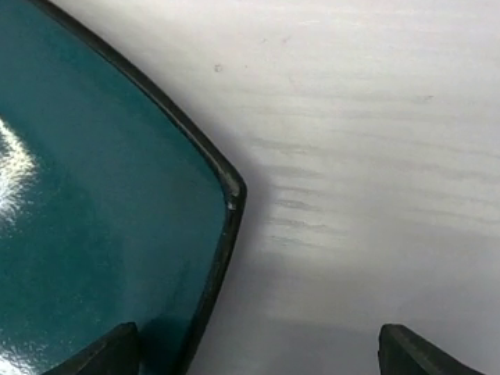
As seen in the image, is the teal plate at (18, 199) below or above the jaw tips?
In the image, the teal plate at (18, 199) is above the jaw tips.
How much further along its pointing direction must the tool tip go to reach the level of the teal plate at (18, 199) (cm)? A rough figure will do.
Estimated 3 cm.
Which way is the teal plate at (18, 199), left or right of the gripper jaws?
Going by the photo, left.
